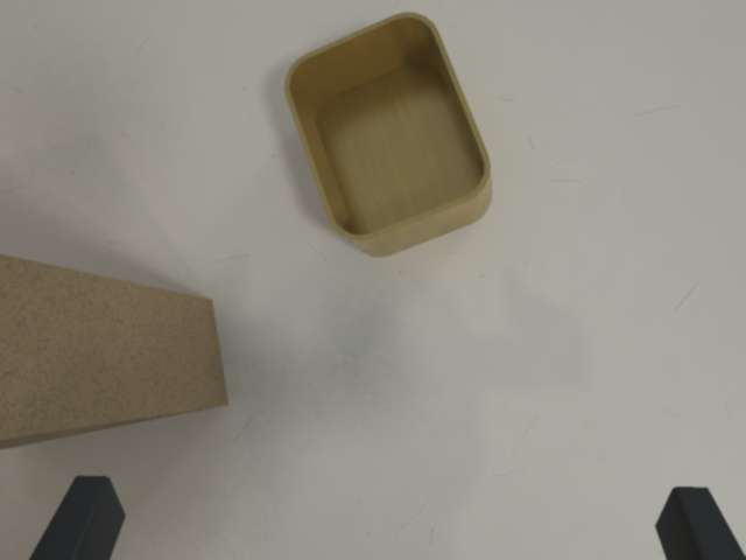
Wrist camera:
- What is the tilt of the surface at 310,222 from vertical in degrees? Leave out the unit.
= 90
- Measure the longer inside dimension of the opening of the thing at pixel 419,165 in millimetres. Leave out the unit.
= 81
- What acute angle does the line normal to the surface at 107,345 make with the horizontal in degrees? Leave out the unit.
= 0
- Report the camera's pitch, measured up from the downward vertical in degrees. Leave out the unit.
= 13
